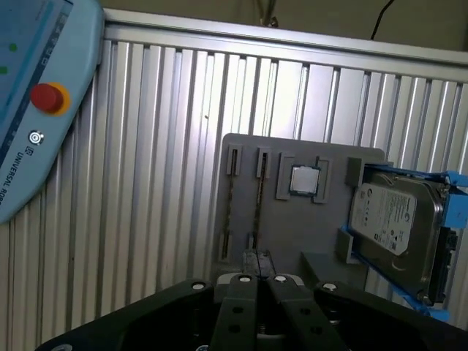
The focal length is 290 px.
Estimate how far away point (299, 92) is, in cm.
36.2
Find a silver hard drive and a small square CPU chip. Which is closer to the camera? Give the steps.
Silver hard drive: at (387, 216), depth ≈ 28.9 cm
Small square CPU chip: at (303, 180), depth ≈ 35.6 cm
Comparison: 28.9 < 35.6
Answer: silver hard drive
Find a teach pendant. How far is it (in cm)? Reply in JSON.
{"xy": [36, 94], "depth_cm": 30.8}
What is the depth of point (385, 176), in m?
0.301
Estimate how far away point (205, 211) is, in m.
0.378
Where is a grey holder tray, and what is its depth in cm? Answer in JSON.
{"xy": [293, 240], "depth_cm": 37.6}
